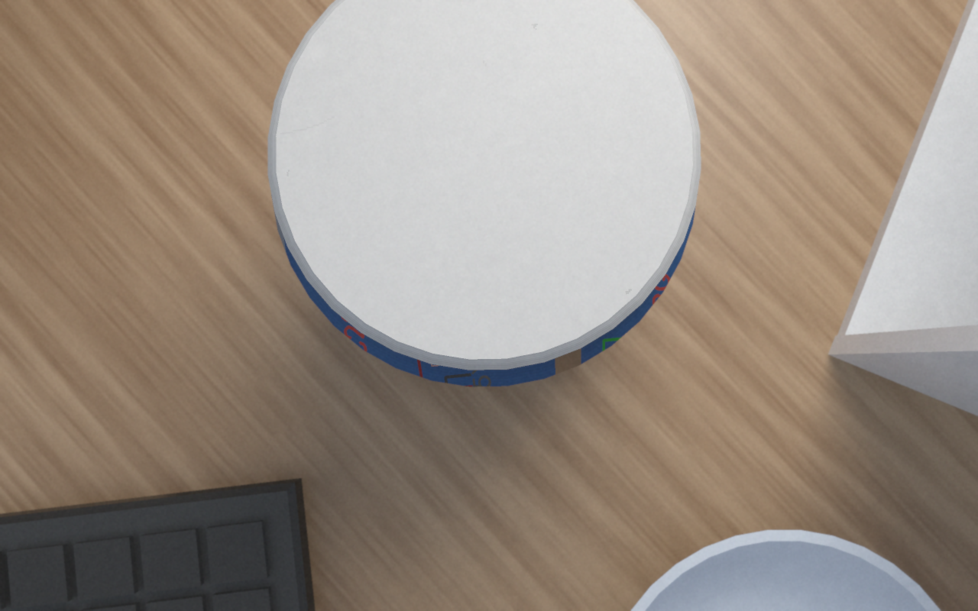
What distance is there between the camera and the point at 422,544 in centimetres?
28.2

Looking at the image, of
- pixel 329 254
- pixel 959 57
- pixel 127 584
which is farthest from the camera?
pixel 959 57

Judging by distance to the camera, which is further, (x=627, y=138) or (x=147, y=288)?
(x=147, y=288)

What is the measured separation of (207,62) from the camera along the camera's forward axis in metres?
0.291

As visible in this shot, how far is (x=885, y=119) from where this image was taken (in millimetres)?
290

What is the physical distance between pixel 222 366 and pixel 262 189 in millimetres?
56

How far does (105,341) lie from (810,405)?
21.7cm

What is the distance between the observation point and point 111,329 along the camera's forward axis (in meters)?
0.286

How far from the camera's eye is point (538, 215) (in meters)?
0.173

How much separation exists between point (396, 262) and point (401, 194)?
1.3 cm

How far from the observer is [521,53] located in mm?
174

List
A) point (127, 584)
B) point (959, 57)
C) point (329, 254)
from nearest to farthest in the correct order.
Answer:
1. point (329, 254)
2. point (127, 584)
3. point (959, 57)

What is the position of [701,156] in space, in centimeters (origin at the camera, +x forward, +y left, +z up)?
(28.9, -6.6, 4.6)

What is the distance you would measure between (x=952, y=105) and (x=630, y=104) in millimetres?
161

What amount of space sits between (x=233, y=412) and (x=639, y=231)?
161 millimetres

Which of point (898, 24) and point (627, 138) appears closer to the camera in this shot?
point (627, 138)

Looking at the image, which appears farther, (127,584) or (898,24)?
(898,24)

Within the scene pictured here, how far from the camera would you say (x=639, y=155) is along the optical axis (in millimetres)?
173

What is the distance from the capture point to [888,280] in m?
0.281

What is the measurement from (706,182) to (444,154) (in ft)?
0.455

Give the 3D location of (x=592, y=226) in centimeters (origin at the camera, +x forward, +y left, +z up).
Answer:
(17.2, -1.9, 1.5)

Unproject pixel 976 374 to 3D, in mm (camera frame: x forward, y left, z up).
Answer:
(224, -118, -17)

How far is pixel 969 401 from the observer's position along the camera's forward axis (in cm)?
26.5
